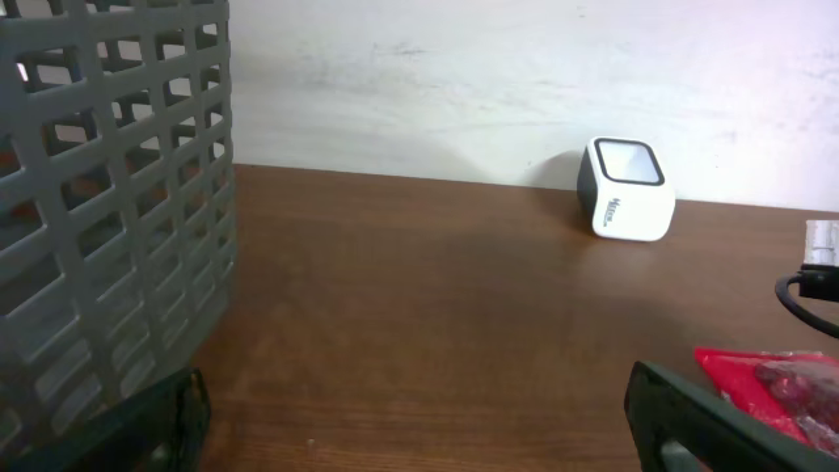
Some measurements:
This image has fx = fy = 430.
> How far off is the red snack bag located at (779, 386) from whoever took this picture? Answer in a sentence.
Relative to the camera, the red snack bag sits at a depth of 0.287 m.
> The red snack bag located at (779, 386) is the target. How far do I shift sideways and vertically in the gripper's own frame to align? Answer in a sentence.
To center the red snack bag located at (779, 386) on the tool axis, the gripper moves 0.245 m right and 0.146 m down.
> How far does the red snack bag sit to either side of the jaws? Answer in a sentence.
The lateral shift required before the jaws line up with the red snack bag is 0.245 m right.
